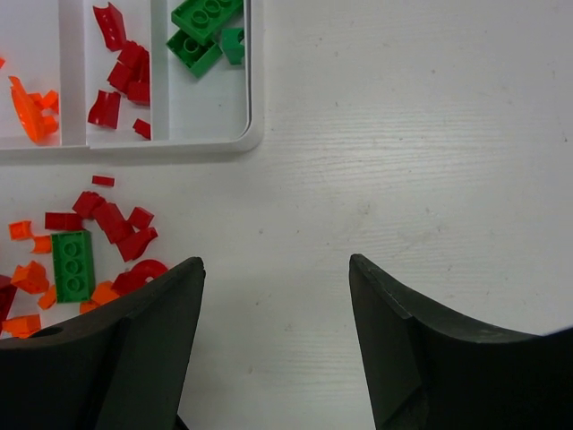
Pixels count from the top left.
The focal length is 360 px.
What's the sideways correction so the jaws line up with the tray @ (255, 133)? Use cm. No need to be exact. Leave out the unit. Use signs: + is right.
-2
Along the approach vector, what's the offset from the TCP to the tray @ (255, 133)? Use cm. No need to be exact. Leave out the unit.
16
